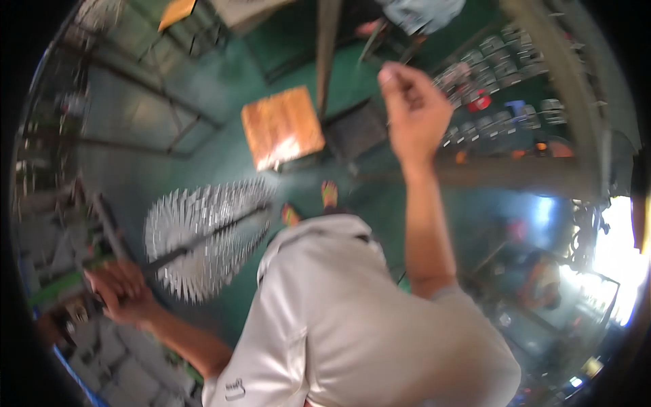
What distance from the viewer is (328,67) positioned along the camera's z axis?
0.50 m

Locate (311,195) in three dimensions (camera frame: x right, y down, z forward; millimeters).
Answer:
(-116, -41, 1437)

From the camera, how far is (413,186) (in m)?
0.28

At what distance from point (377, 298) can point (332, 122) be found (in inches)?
37.08

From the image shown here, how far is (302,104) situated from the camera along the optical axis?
0.82 metres

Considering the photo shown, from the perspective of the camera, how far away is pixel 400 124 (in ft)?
0.72

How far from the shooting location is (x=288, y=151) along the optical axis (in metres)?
0.85

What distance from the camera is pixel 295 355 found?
0.16 metres

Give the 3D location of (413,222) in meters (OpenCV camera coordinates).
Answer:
(0.134, 0.033, 0.308)

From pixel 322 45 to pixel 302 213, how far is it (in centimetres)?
118.5

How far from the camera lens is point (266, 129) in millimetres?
831

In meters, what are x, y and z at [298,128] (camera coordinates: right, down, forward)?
(-0.126, -0.308, 0.839)

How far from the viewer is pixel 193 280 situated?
32.3 centimetres

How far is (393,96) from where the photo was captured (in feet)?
0.69

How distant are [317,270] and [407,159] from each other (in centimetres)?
19.5
